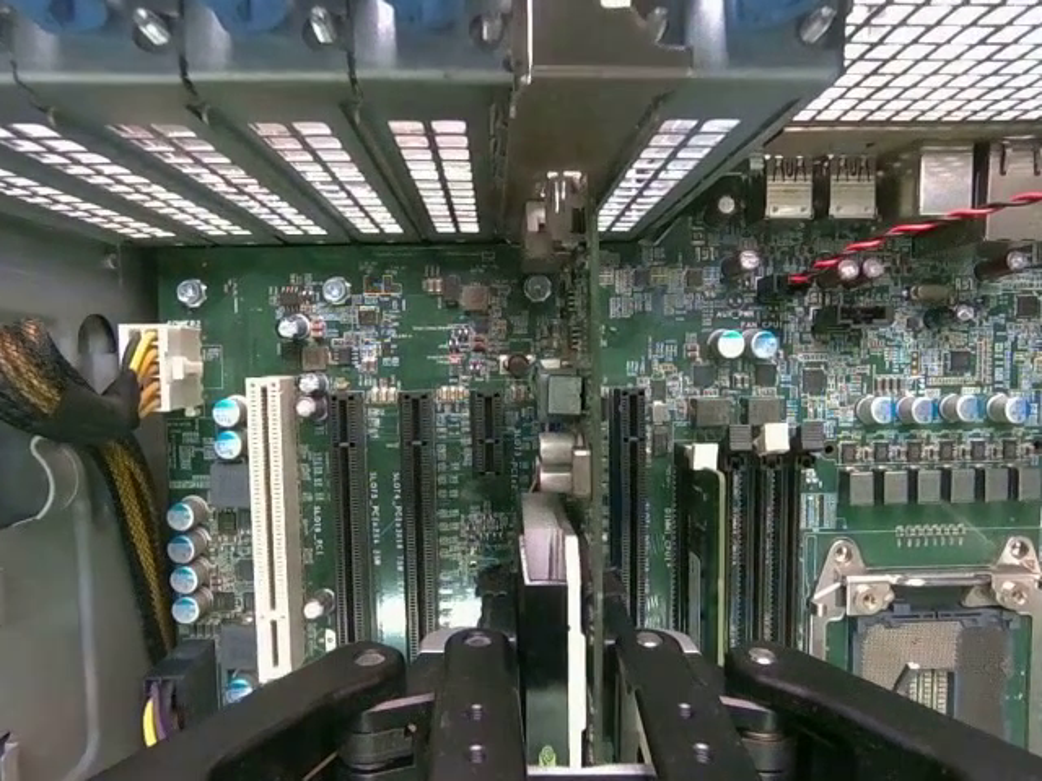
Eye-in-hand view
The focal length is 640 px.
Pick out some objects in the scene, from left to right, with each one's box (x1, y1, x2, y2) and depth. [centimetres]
1. black power cable bundle: [0, 319, 176, 664], 12.0 cm
2. green motherboard: [158, 220, 1042, 750], 19.1 cm
3. red and black wire: [788, 192, 1042, 286], 16.6 cm

